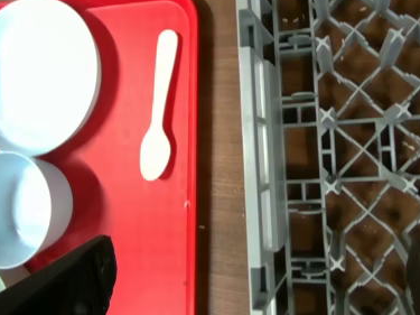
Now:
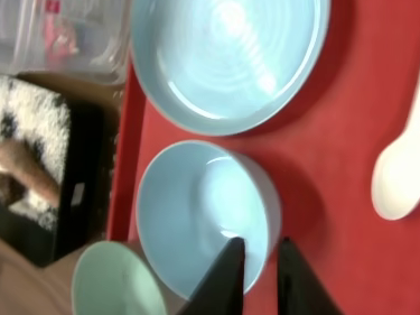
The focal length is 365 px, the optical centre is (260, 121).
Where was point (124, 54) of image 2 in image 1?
out of view
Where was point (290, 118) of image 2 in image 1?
[90, 135]
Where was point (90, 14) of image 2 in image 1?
out of view
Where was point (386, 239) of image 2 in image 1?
[157, 196]
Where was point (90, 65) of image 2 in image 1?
out of view
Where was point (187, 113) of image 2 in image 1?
[18, 147]
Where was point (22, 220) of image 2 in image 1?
out of view
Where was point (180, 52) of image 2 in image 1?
[9, 105]
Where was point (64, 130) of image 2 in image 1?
out of view
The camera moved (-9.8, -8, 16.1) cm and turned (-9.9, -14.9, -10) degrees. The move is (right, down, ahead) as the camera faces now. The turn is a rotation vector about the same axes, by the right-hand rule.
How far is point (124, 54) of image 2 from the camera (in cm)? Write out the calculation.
Same point in image 1: out of view, so can't triangulate
Depth by eye ≈ 35.1 cm
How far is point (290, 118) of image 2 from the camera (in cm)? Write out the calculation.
Same point in image 1: (90, 135)
Lens distortion: small
With the camera's turn undone = (90, 135) rotated by (9.9, 14.9, 10) degrees = (199, 53)
Parallax in x = 199 - 290 = -91 px
Pixels from centre = 199 - 260 = -61 px
Depth = (focal length · move right - pixels from centre · move ahead) / parallax = (365 · (-9.8) - (-61) · 16.1) / (-91) = (-3577 - (-982.1)) / (-91) = -2594.9 / (-91) = 28.5 cm
